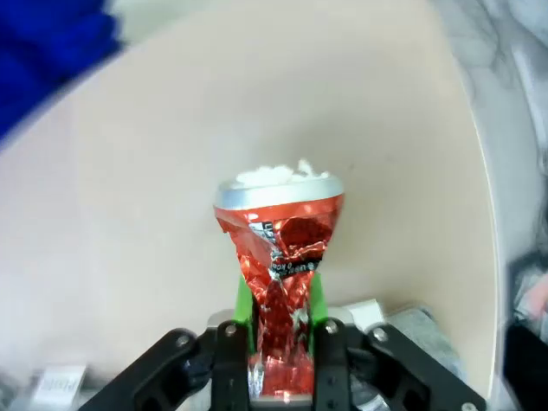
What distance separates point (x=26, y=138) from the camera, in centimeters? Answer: Depth: 28.6 cm.
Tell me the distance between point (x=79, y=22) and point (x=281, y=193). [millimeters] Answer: Close to 363 mm.
